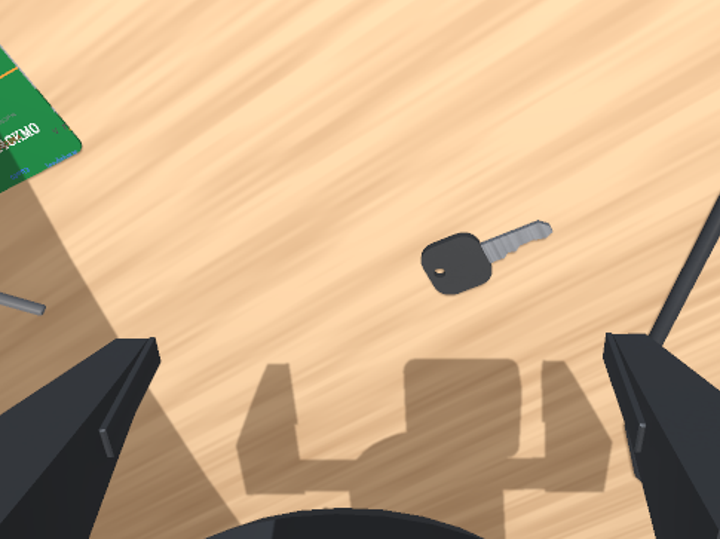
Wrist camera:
State the lateral offset of the key with respect to the gripper tips. Answer in centimeters.
Answer:
right 2.6 centimetres
Estimate the straight-line distance from the gripper tips to the drill bit at pixel (0, 299). Answer in centimeters.
Answer:
17.9 centimetres
Horizontally speaking, is the point at (171, 100) right of the tool tip?
Answer:
no
What is the forward (approach-axis) distance from the jaw tips to the key, in centimeters?
Answer:
9.0 centimetres
Determine the displacement, expressed in the gripper frame, that brings the fingertips to the point at (172, 458). Answer in centimeters.
Answer:
left 9.9 centimetres; down 14.4 centimetres; forward 9.8 centimetres
Advance the TCP 4 centimetres along its approach direction: would it remain short of the point at (319, 224)?
Answer:
yes
